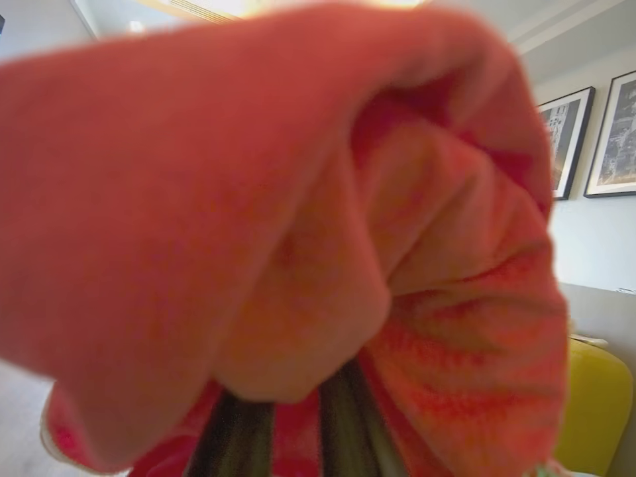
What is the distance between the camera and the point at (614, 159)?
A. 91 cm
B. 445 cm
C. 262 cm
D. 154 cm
D

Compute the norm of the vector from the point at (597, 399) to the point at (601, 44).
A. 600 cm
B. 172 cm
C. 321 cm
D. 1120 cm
B

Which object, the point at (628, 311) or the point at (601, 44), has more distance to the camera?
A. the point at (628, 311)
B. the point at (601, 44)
B

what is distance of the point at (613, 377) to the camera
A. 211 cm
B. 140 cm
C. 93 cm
C

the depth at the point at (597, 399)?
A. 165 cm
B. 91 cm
B

